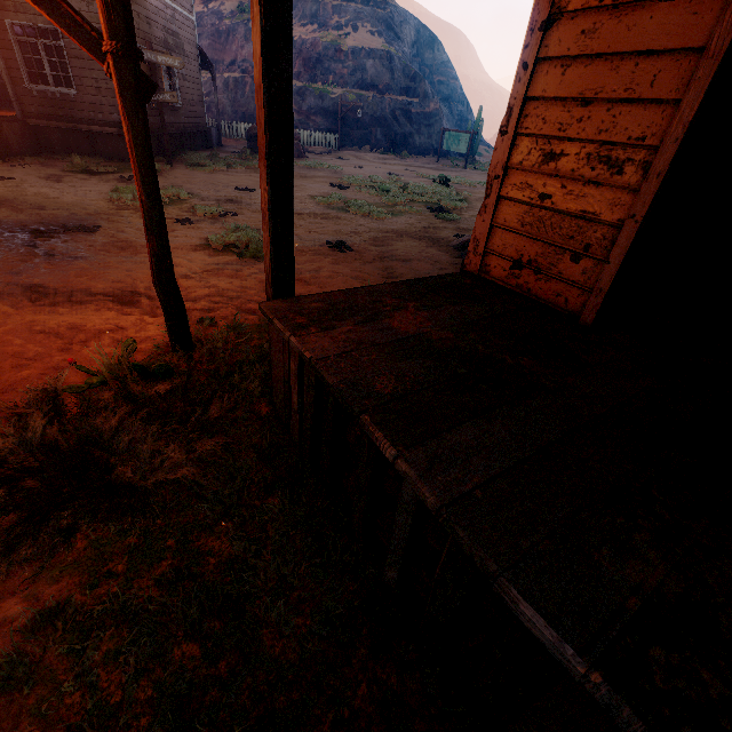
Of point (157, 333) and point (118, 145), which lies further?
point (118, 145)

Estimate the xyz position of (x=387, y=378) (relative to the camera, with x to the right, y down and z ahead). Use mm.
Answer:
(103, 58, 1773)

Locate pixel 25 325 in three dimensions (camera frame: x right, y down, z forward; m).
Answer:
(-3.43, -0.41, 3.69)

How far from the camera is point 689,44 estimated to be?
1.85 meters

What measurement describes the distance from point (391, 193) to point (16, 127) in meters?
11.6

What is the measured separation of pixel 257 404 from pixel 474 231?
2374 mm

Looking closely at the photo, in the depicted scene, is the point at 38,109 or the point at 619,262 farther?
the point at 38,109

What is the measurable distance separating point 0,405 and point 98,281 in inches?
122

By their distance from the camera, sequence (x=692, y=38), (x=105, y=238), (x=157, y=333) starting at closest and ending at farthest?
1. (x=692, y=38)
2. (x=157, y=333)
3. (x=105, y=238)

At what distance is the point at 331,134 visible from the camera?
1027 inches

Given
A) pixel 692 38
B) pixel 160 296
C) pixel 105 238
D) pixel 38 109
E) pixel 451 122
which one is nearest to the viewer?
pixel 692 38

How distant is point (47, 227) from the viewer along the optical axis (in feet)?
20.8

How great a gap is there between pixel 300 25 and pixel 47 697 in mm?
44528

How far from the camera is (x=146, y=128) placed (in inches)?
98.4

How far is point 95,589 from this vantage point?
1.79 metres

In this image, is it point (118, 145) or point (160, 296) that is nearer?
point (160, 296)

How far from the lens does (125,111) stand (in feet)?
7.92

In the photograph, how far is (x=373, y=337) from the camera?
209cm

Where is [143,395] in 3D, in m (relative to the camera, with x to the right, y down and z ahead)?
(-1.53, 0.20, 2.53)

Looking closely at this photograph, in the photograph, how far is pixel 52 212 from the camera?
23.2 ft

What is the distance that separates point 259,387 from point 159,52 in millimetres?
13447

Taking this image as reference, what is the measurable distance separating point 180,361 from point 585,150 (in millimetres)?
3559

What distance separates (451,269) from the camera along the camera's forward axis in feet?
21.7
